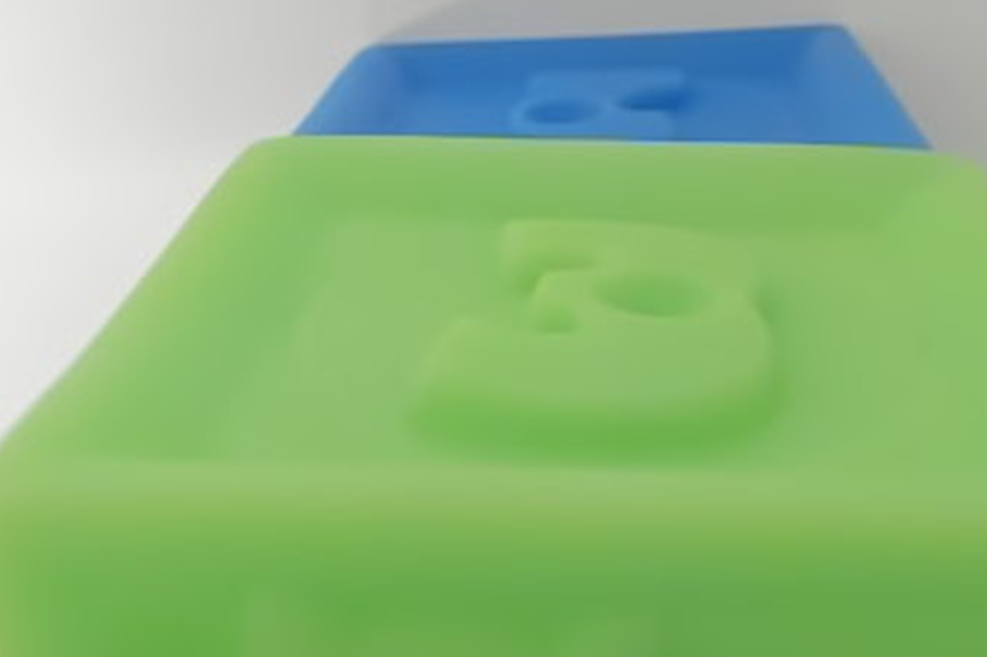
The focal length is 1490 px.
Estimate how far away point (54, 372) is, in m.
0.172
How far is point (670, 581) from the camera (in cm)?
7.2
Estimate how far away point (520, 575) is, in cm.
7.2
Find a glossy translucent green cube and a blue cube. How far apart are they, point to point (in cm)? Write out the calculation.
Glossy translucent green cube: pixel (520, 514), depth: about 7.2 cm
Blue cube: pixel (779, 81), depth: about 15.0 cm
Difference across the image: about 3.3 cm
Depth difference = 15.0 - 7.2 = 7.8 cm
Distance = sqrt(difference across the image^2 + depth difference^2) = sqrt(3.3^2 + 7.8^2) = 8.5 cm
